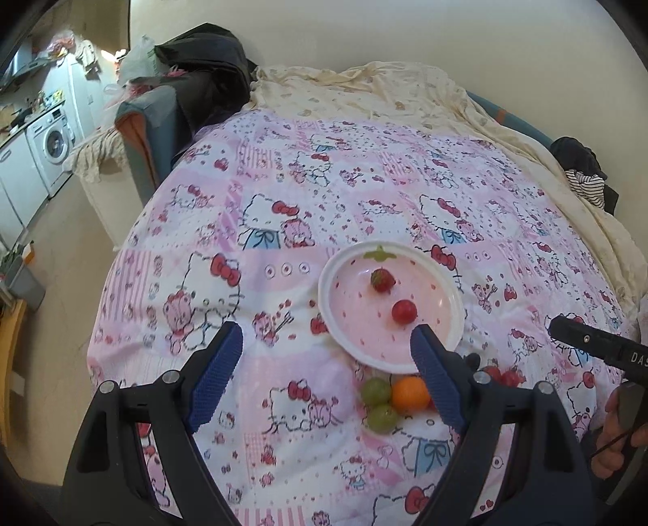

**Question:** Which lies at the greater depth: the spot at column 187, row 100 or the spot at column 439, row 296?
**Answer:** the spot at column 187, row 100

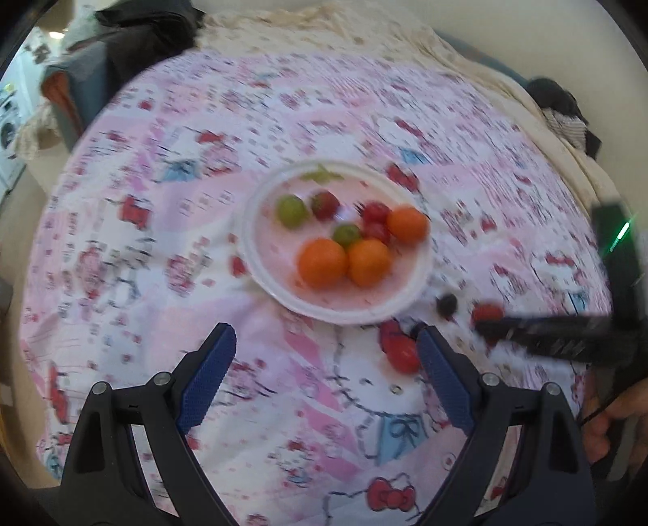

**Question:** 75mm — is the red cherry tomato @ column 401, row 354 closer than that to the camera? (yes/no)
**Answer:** no

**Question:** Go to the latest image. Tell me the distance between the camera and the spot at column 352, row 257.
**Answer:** 216mm

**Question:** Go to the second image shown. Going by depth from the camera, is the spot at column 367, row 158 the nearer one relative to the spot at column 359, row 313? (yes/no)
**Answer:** no

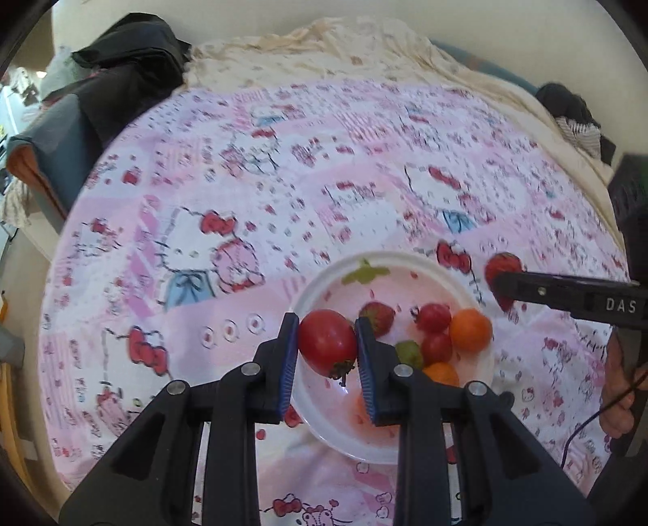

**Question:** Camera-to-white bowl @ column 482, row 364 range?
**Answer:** 187mm

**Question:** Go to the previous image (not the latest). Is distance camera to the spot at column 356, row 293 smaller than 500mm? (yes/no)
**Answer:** yes

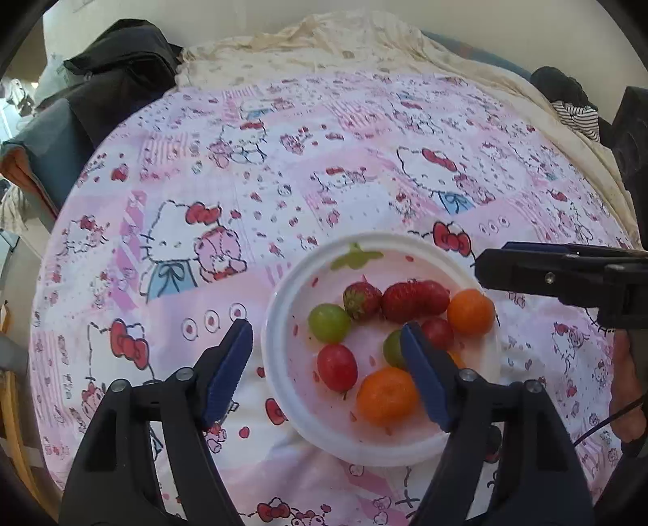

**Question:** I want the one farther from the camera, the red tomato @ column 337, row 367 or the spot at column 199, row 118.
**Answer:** the spot at column 199, row 118

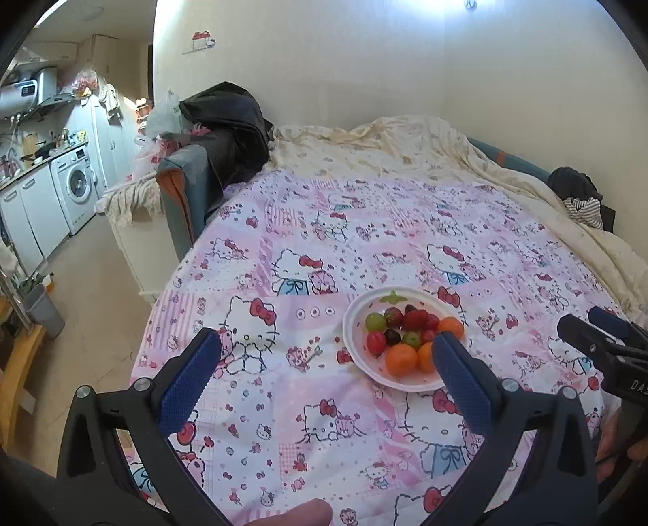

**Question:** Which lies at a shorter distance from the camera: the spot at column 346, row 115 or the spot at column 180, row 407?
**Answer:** the spot at column 180, row 407

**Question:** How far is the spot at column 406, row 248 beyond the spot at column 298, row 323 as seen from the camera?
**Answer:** 179mm

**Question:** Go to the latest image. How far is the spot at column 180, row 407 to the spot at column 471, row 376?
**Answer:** 104mm

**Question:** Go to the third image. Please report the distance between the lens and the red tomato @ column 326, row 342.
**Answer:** 103mm

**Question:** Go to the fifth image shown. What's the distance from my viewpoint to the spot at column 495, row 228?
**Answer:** 639mm

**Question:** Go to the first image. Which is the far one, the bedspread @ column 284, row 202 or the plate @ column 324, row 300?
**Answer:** the bedspread

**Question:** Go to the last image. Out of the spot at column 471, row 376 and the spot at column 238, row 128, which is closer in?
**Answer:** the spot at column 471, row 376

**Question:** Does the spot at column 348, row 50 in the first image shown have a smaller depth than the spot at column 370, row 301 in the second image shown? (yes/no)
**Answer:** no

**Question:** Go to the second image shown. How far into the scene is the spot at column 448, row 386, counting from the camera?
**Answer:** 75mm

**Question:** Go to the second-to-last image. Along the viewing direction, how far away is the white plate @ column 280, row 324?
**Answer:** 179mm

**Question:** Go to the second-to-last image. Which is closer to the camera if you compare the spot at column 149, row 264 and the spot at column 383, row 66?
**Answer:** the spot at column 149, row 264

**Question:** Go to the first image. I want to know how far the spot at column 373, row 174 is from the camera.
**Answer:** 516mm

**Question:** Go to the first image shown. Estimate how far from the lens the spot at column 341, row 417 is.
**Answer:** 213mm

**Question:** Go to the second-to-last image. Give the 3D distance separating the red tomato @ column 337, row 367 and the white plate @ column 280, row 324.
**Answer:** 53mm

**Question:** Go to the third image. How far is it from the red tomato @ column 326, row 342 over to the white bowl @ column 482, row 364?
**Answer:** 181mm

